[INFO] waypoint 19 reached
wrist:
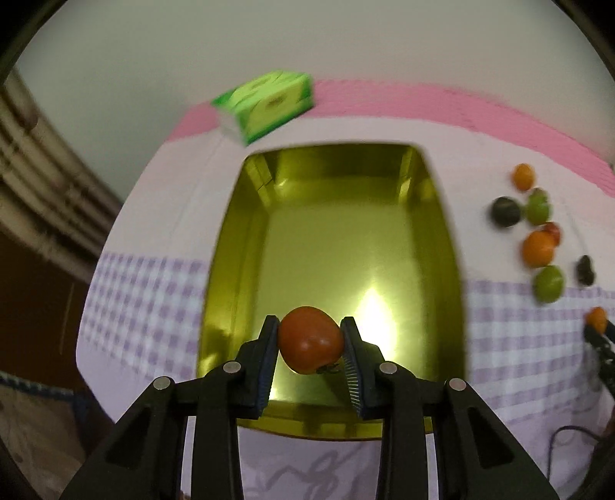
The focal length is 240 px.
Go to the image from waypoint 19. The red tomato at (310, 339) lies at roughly 0.101 m from the camera.
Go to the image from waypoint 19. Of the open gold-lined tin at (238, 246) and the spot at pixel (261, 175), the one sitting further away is the spot at pixel (261, 175).
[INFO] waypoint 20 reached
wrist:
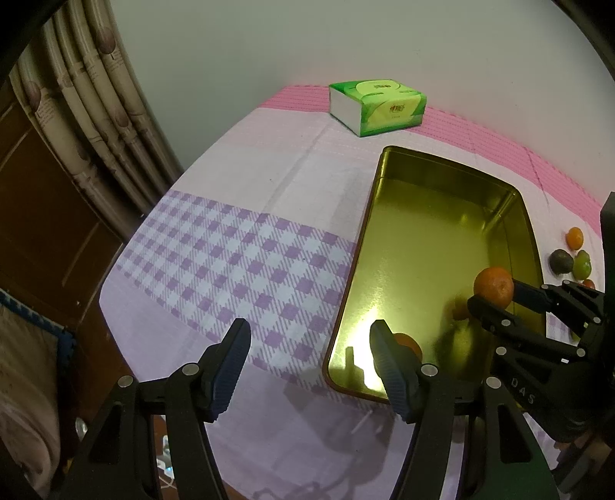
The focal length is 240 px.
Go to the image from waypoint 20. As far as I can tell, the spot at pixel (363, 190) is 0.253 m from the camera.
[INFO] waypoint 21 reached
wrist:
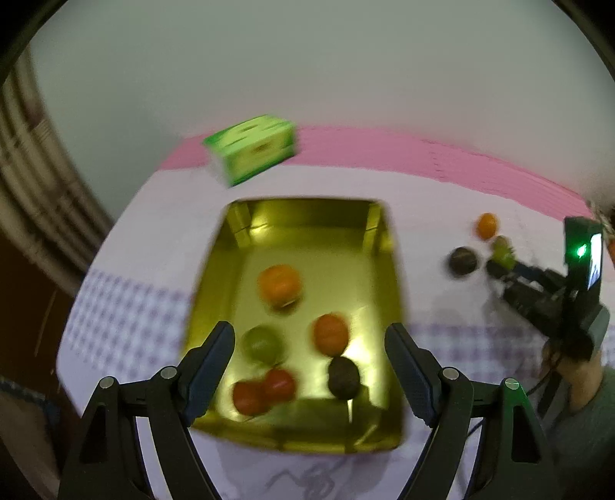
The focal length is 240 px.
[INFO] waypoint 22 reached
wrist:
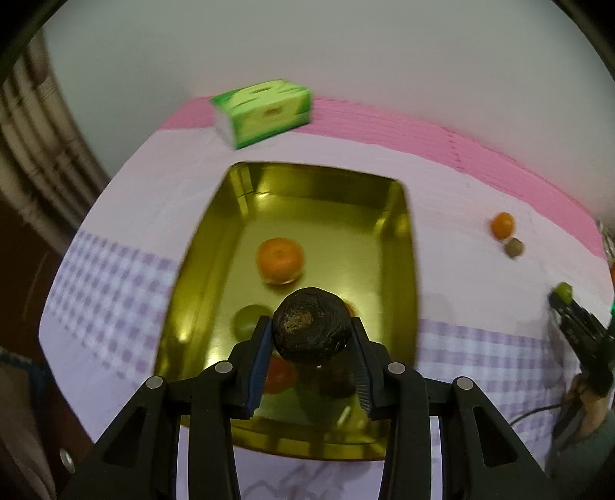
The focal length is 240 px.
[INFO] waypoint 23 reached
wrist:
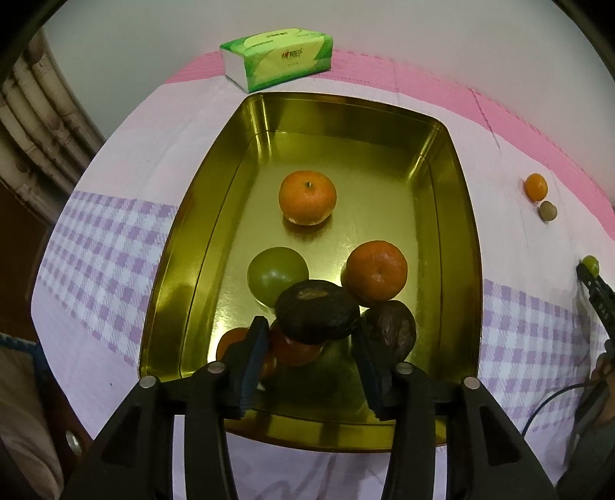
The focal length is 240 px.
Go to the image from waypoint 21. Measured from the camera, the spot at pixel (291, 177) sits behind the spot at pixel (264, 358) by 0.169 m.
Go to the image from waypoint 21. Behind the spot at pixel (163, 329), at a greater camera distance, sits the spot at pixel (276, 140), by 0.118 m.
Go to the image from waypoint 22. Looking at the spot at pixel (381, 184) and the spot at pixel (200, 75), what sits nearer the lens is the spot at pixel (381, 184).
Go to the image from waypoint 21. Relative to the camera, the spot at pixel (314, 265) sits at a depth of 0.254 m.
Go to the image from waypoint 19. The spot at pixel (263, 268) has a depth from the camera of 0.211 m.
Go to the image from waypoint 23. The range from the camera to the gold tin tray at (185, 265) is 0.134 m.
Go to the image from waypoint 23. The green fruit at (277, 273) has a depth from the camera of 0.126 m.
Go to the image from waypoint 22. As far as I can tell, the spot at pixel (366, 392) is 0.072 m from the camera.
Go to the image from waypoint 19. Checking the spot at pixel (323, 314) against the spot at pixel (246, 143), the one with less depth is the spot at pixel (323, 314).
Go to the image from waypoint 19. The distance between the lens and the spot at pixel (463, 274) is 0.177 m.
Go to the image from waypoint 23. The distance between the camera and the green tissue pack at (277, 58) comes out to 0.211 m.
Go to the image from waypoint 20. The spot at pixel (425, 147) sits 0.294 m from the camera.
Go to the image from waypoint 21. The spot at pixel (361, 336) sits 0.209 m from the camera.
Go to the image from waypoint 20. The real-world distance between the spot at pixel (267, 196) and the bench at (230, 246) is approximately 0.073 m.
